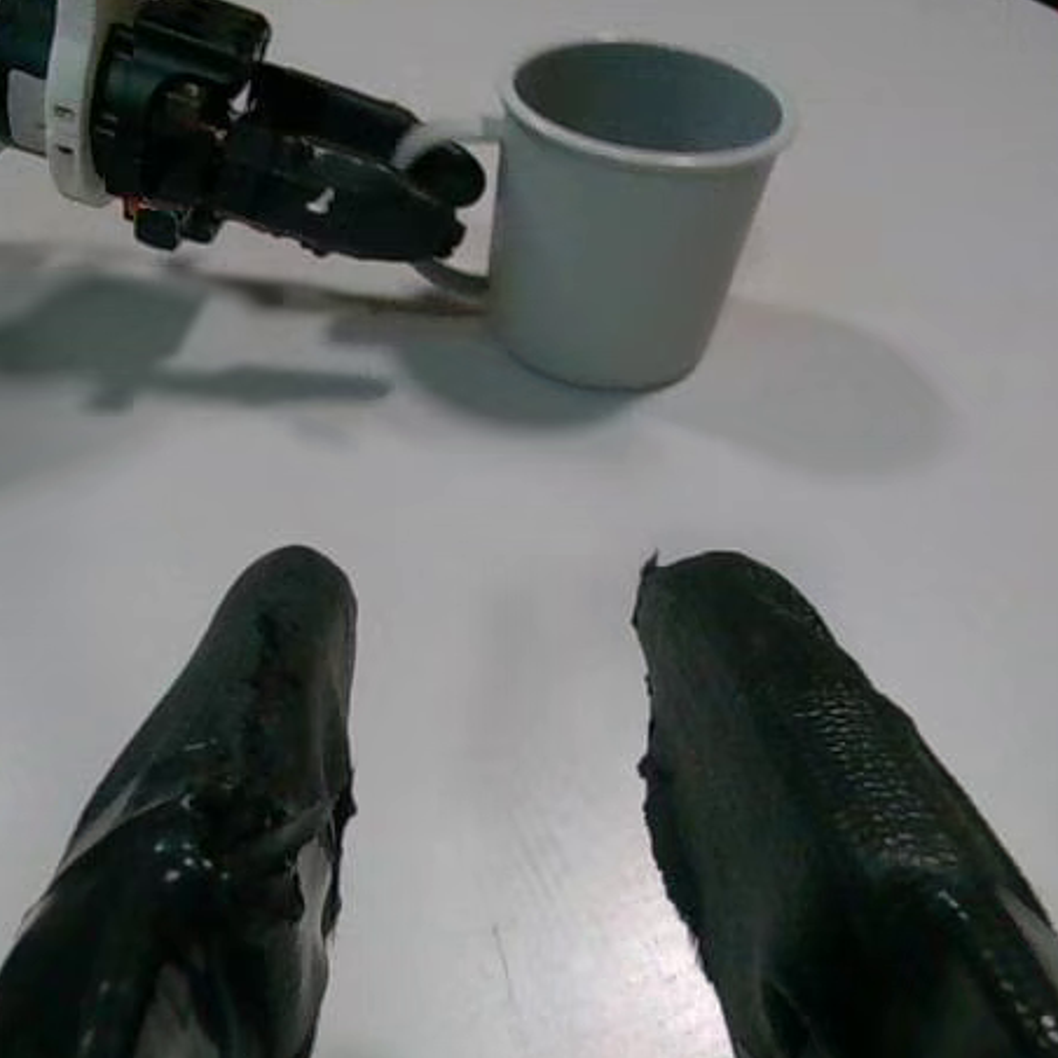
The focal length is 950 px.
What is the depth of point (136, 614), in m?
0.237
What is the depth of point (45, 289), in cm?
32.9
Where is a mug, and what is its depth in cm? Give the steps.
Pixel: (591, 237)
Edge pixels: (413, 128), (737, 259)
Apparent span = √((737 − 413)² + (259 − 128)²) = 349 px
Actual span ≈ 10.3 cm
Distance from the camera = focal length × actual span / apparent span = 950 × 10.3 / 349 = 28.0 cm
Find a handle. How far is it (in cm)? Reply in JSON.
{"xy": [466, 284], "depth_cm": 33.4}
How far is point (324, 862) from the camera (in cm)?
7.2
